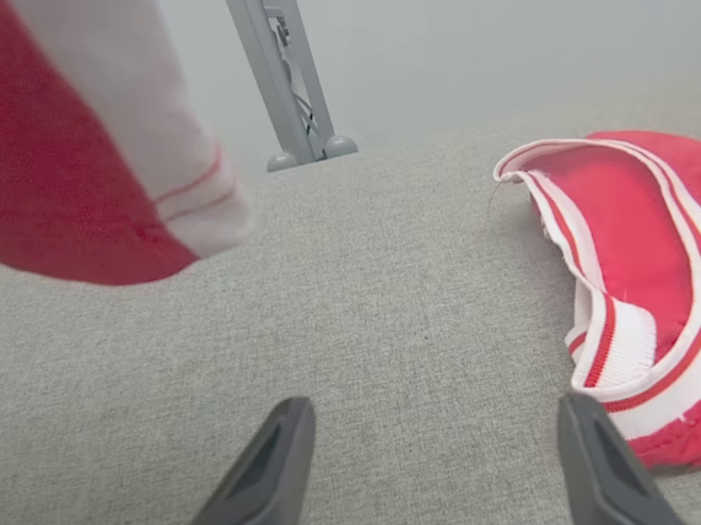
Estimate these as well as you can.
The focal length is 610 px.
Point <681, 72> lies at roughly 747 mm from the camera.
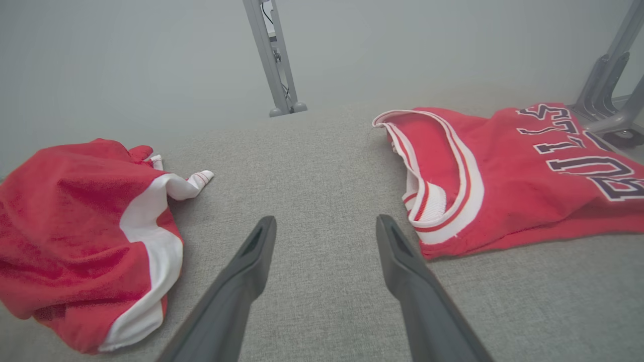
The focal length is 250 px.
Point <113, 34> lies at roughly 564 mm from the camera.
